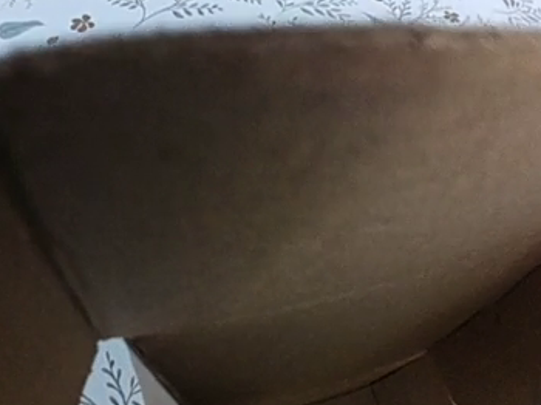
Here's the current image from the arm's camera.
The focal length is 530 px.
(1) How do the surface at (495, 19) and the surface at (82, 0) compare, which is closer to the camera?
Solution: the surface at (82, 0)
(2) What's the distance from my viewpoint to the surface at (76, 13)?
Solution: 325 millimeters
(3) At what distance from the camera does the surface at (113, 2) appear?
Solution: 335 millimeters
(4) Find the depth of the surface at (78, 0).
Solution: 332 millimeters
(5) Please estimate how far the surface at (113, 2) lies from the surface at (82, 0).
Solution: 23 millimeters
